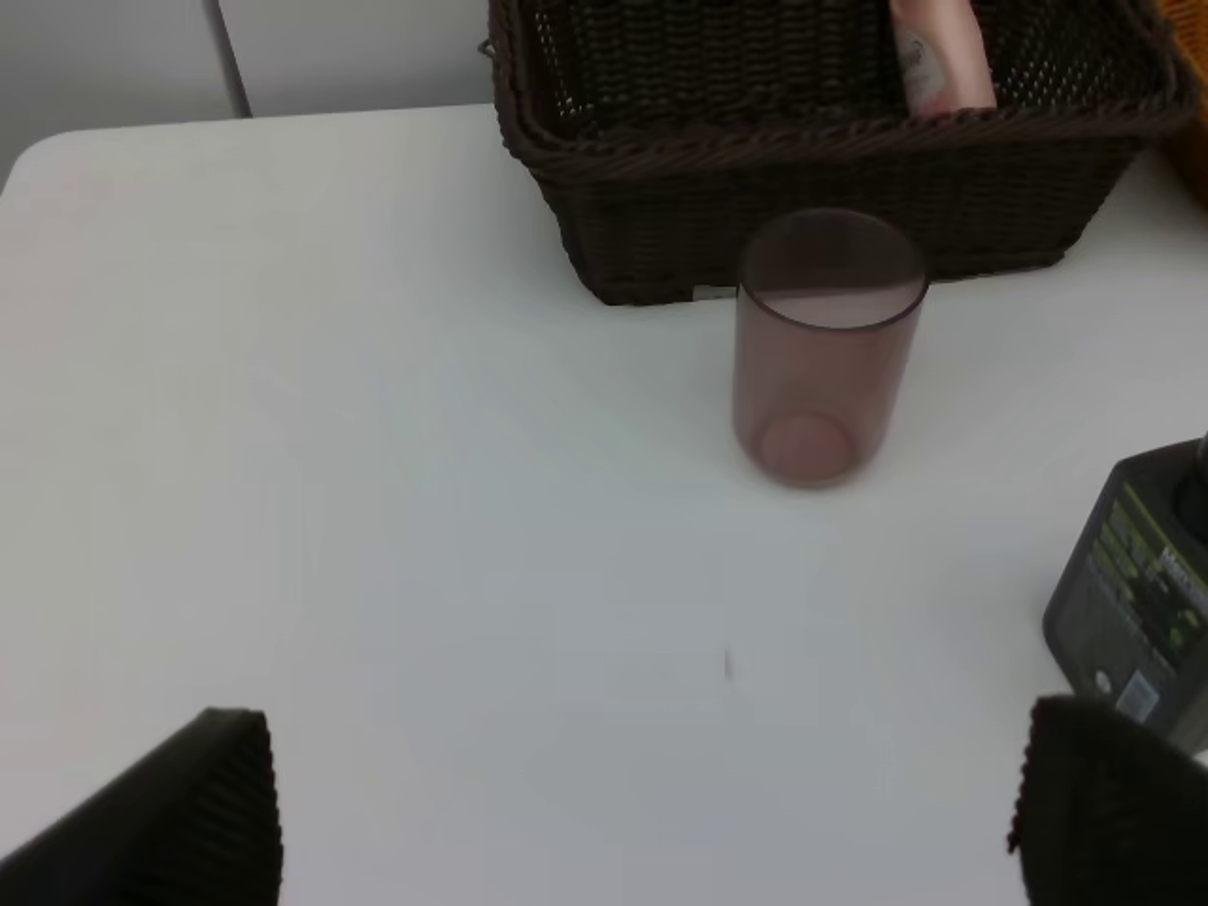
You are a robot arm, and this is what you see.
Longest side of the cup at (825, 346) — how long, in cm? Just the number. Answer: 11.5
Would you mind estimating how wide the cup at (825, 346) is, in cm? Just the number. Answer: 6.4
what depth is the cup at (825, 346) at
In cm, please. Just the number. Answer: 39.8
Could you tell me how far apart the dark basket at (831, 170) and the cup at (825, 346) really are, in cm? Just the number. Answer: 12.4
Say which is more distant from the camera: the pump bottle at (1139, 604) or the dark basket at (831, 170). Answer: dark basket
